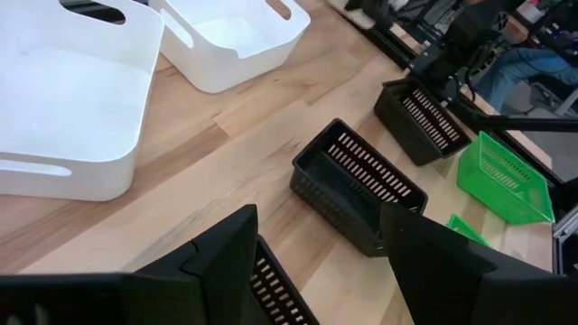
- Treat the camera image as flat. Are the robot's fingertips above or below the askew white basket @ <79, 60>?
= below
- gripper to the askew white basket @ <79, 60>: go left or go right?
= left
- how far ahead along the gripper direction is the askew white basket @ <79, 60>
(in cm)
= 25.5
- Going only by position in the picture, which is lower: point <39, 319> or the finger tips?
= point <39, 319>
